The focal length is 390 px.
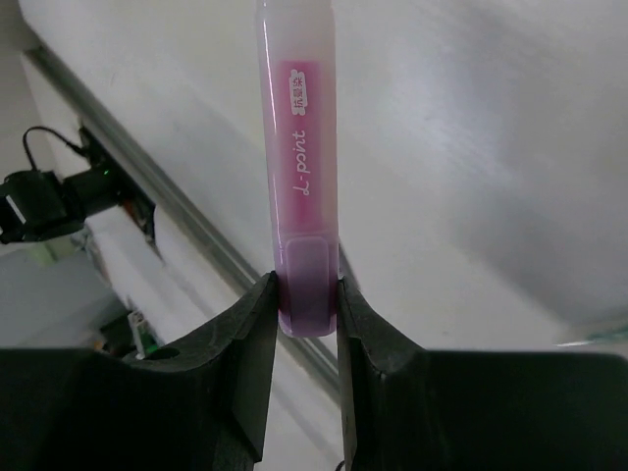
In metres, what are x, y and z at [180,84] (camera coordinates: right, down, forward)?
(-0.126, -0.131, 0.339)

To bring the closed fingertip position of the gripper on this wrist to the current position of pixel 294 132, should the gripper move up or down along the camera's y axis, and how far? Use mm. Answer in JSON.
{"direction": "up", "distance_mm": 50}

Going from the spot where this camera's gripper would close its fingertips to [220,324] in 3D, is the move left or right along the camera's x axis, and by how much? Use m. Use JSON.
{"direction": "left", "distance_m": 0.019}

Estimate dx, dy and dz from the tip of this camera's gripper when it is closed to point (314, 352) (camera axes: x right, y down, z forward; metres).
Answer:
(-0.003, 0.106, 0.251)

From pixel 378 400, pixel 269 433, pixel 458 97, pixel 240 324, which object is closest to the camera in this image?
pixel 378 400

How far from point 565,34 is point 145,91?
1.241 ft

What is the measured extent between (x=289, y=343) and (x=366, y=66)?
0.312 meters

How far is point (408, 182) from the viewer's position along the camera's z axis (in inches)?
8.50

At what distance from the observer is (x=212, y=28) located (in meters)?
0.273

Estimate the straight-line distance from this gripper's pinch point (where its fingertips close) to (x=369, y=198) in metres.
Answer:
0.107

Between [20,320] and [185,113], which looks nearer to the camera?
[185,113]

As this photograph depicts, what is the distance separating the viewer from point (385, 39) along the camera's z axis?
7.37 inches

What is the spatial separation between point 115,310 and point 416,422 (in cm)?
327.6

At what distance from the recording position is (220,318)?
0.322ft

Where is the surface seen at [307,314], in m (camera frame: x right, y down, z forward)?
(-0.005, 0.030, 0.140)

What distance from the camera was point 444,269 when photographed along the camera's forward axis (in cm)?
22.6

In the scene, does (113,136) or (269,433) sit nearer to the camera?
(113,136)

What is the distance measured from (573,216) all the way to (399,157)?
0.088m

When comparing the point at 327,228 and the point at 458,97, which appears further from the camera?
the point at 458,97

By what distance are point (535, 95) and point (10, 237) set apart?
0.561m

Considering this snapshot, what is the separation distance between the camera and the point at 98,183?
53.5 centimetres

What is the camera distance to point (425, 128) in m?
0.194

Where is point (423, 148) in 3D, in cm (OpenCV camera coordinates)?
(5.2, -4.4, 20.0)

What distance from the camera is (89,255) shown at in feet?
3.403

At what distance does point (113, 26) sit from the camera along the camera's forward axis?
1.235 feet

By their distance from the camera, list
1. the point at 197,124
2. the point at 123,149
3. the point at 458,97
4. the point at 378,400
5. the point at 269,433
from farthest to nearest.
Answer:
the point at 269,433, the point at 123,149, the point at 197,124, the point at 458,97, the point at 378,400

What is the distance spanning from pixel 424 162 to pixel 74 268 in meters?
2.968
